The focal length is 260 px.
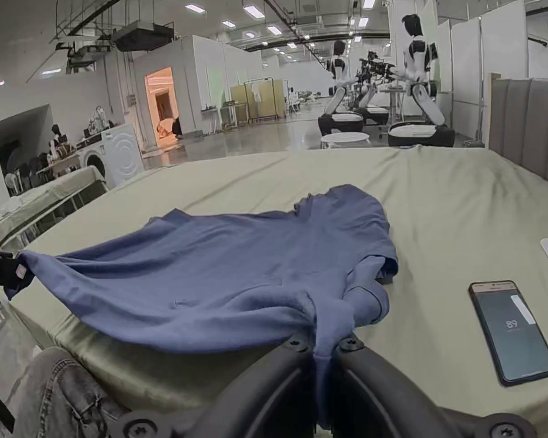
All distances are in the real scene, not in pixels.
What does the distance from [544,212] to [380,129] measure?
4166 mm

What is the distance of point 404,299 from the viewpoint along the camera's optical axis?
298mm

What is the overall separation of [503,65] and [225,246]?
3.18 m

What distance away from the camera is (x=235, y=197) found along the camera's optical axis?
75.3 centimetres

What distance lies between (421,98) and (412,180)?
2.11 meters

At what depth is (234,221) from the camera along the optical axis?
0.55 m

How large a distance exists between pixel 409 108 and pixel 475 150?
404.5 cm

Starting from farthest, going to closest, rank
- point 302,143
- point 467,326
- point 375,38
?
1. point 375,38
2. point 302,143
3. point 467,326

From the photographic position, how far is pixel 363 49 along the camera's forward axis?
644.7 cm

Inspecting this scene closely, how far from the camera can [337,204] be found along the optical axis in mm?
532

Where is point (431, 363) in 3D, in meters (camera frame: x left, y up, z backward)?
(-0.161, -0.158, -0.207)

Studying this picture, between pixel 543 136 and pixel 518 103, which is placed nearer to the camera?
pixel 543 136

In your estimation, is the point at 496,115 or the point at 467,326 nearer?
the point at 467,326

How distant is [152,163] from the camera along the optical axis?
5149 millimetres

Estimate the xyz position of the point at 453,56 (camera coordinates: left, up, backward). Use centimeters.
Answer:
(-262.9, 261.1, -274.8)

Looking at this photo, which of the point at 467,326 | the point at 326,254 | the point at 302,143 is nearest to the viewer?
the point at 467,326

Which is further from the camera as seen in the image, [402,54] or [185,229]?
[402,54]

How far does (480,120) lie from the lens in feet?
7.72

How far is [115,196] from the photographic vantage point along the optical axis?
1119 millimetres

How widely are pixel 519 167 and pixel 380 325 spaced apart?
86.3 centimetres

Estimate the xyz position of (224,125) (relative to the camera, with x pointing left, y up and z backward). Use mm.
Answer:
(1585, 2824, -7487)

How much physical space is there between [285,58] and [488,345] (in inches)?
339.06

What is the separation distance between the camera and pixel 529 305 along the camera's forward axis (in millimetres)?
208
